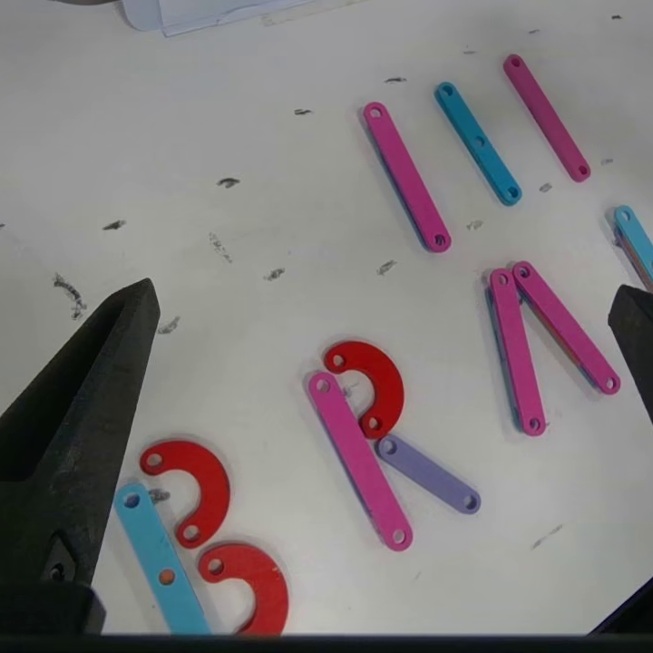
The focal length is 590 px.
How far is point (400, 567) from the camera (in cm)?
39.8
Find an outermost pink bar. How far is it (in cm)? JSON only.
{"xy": [326, 395], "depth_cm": 39.9}
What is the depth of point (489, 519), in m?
0.423
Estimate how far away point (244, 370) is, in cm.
39.8
